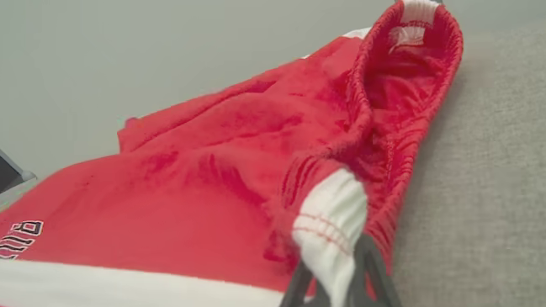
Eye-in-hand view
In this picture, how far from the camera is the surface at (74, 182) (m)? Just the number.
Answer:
0.277
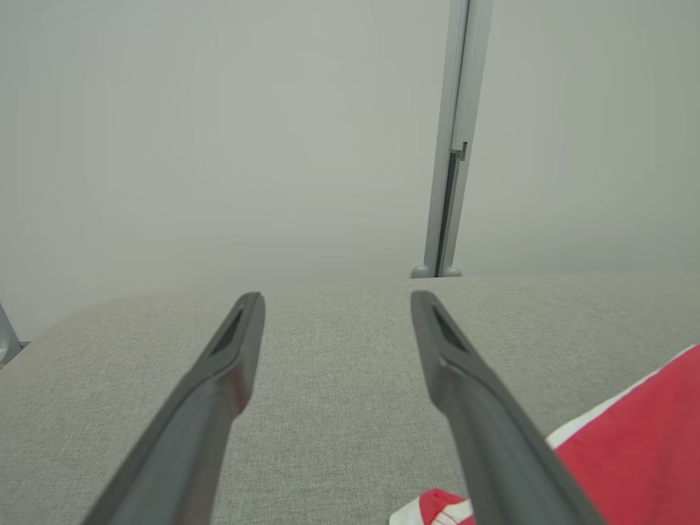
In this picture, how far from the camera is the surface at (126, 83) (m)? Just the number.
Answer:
0.646
